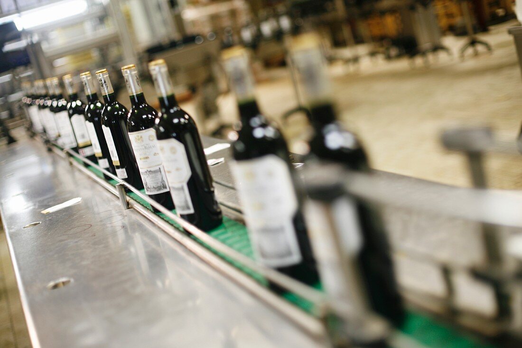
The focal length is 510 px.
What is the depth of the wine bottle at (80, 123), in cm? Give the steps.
Endpoints: (69, 74), (86, 157)
Actual size ~ 31.7 cm
Size in the image = sqrt((86 - 69)**2 + (157 - 74)**2) = 85 px
Distance = focal length * actual size / size in the image = 510 * 31.7 / 85 = 190.2 cm
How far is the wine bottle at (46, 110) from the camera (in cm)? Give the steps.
Endpoints: (40, 80), (53, 140)
Actual size ~ 33.7 cm
Size in the image = sqrt((53 - 40)**2 + (140 - 80)**2) = 61 px
Distance = focal length * actual size / size in the image = 510 * 33.7 / 61 = 281.8 cm
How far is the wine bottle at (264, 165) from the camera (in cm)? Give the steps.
Endpoints: (236, 46), (304, 284)
Actual size ~ 32.3 cm
Size in the image = sqrt((304 - 236)**2 + (284 - 46)**2) = 248 px
Distance = focal length * actual size / size in the image = 510 * 32.3 / 248 = 66.4 cm
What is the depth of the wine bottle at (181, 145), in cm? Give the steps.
Endpoints: (156, 59), (204, 231)
Actual size ~ 33.4 cm
Size in the image = sqrt((204 - 156)**2 + (231 - 59)**2) = 179 px
Distance = focal length * actual size / size in the image = 510 * 33.4 / 179 = 95.2 cm
